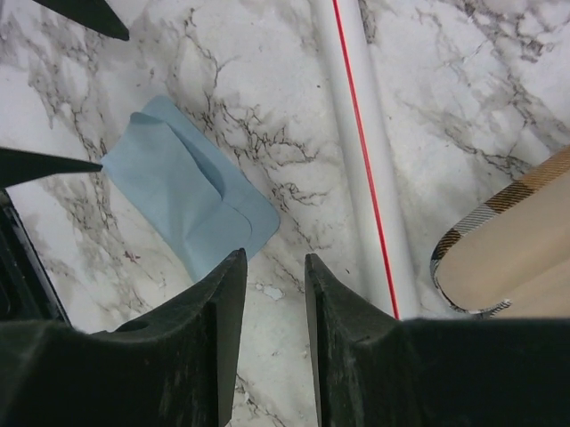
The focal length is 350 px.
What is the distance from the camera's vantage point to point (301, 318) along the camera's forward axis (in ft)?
0.704

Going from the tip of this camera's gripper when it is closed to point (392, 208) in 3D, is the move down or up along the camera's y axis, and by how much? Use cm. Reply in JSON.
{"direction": "up", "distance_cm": 2.3}

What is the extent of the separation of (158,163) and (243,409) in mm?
177

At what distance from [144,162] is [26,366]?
0.243m

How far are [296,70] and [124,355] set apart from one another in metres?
0.215

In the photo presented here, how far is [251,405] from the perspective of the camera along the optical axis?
0.724ft

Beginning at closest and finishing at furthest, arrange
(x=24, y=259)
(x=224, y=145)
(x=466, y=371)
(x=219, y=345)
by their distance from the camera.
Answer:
1. (x=466, y=371)
2. (x=219, y=345)
3. (x=224, y=145)
4. (x=24, y=259)

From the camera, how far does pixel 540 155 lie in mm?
182

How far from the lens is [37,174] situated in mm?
154

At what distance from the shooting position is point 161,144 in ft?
0.826

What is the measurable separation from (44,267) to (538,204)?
1.135 feet

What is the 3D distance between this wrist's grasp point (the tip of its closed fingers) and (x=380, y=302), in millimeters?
65

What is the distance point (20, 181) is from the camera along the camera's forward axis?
147 millimetres

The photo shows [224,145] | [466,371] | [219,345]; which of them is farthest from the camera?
[224,145]

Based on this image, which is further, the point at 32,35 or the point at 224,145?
the point at 32,35

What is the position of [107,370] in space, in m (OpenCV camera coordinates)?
(-0.024, 0.020, 0.045)

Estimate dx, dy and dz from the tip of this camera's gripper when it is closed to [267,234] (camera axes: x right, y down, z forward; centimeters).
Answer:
(-0.7, -0.8, 7.5)

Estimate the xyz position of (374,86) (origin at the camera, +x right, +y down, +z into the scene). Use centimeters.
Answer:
(4.7, -7.1, 19.0)

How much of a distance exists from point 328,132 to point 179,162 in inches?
4.20

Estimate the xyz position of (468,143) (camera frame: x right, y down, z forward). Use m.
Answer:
(0.100, -0.040, 0.193)

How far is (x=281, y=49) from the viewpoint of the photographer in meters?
0.230

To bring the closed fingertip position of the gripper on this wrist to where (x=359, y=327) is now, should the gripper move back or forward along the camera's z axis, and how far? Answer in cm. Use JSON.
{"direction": "back", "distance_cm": 7.7}

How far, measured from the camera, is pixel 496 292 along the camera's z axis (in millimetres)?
181

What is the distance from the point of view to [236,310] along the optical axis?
12.5 cm

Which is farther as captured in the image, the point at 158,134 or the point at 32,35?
the point at 32,35

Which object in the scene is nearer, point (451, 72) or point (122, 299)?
point (451, 72)

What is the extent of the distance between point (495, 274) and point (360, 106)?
0.378 feet
